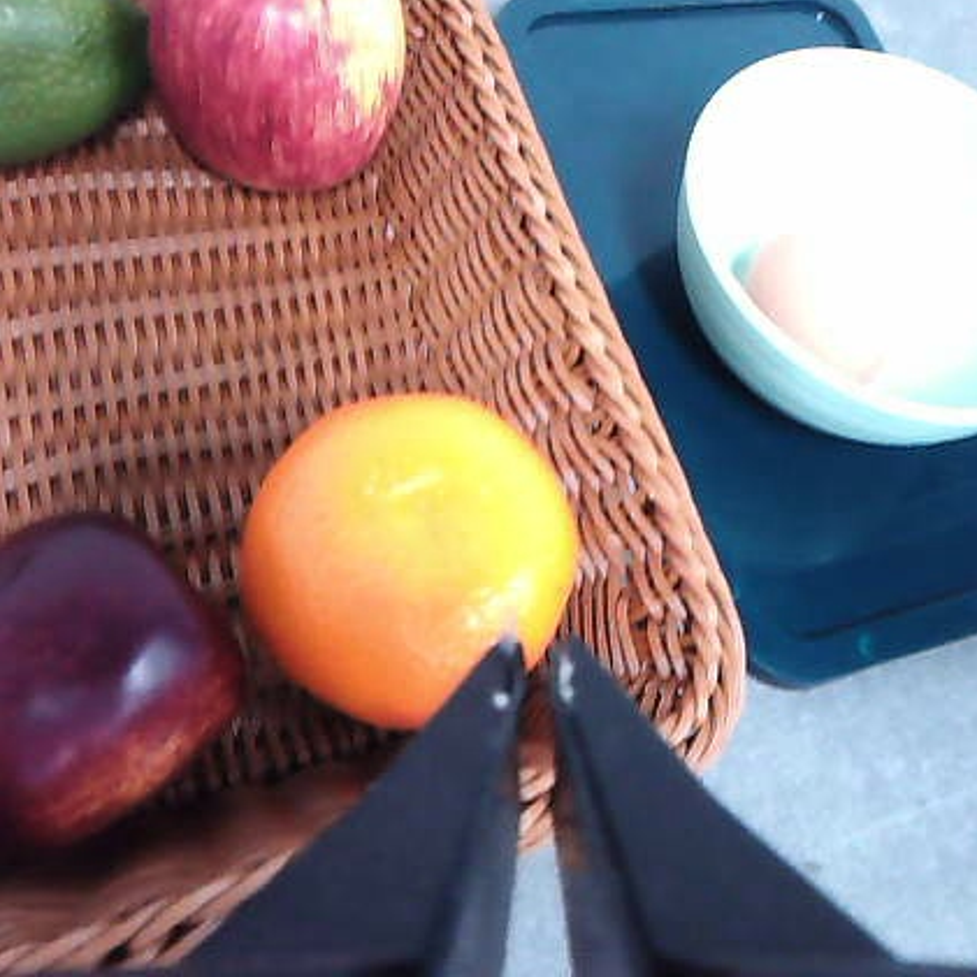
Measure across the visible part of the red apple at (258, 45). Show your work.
Real size ≈ 6.6 cm
Edge pixels: (152, 27), (401, 71)
Size in the image = √((401 − 152)² + (71 − 27)²) = 253 px
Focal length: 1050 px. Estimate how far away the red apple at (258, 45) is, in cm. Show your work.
Distance = focal length × real size / size in the image = 1050 × 6.6 / 253 = 27.4 cm
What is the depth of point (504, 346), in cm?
29.1
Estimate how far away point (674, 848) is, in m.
0.082
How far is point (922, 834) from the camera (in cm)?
29.6
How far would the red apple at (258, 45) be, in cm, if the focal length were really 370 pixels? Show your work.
Distance = focal length × real size / size in the image = 370 × 6.6 / 253 = 9.7 cm
